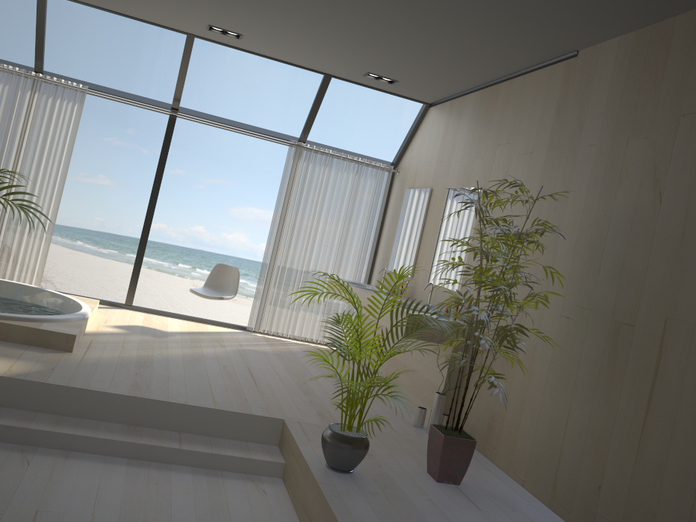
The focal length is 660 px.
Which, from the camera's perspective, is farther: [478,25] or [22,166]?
[22,166]

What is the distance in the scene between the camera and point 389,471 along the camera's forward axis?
3725mm

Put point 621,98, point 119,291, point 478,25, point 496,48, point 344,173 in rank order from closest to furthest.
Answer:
point 621,98, point 478,25, point 496,48, point 344,173, point 119,291

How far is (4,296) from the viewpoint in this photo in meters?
5.85

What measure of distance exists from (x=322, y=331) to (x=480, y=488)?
3674mm

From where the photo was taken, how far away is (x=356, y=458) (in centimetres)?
347

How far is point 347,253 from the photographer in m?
7.25

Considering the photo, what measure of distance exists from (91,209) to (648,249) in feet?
48.9

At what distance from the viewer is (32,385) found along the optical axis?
12.5 feet

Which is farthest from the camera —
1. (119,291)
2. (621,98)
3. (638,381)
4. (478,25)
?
(119,291)

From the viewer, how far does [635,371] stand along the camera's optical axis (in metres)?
3.31

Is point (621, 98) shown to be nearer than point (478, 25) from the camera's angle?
Yes

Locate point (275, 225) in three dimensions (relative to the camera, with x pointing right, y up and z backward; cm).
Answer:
(-76, 37, -698)

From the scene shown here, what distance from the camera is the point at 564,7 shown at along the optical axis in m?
3.69

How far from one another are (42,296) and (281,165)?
38.2 ft

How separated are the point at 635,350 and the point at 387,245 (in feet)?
13.0

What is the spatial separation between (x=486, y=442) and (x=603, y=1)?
282cm

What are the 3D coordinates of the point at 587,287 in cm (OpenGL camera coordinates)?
(136, -15, -379)

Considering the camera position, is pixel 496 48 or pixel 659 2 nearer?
pixel 659 2

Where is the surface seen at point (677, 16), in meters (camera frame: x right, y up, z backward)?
(1.76, 1.31, -3.49)

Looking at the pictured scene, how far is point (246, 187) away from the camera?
17068 millimetres

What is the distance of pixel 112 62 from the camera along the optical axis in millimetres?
15779

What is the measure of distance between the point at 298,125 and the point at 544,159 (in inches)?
522
